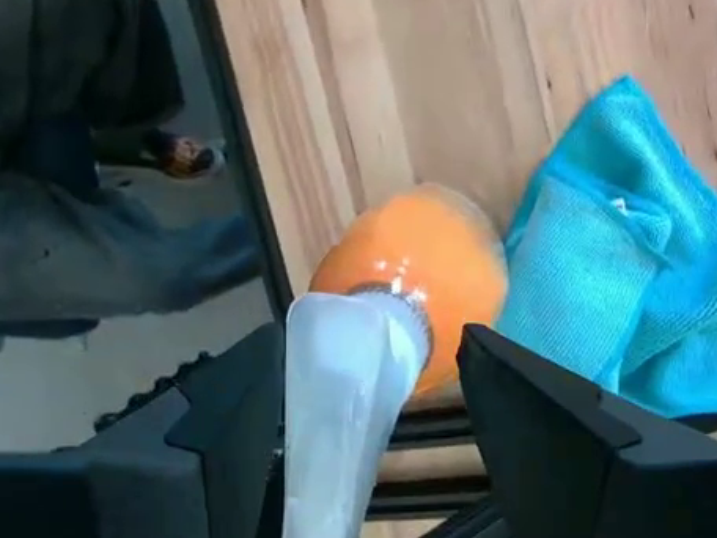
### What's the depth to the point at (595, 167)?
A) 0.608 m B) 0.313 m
B

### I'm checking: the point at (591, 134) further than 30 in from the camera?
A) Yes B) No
B

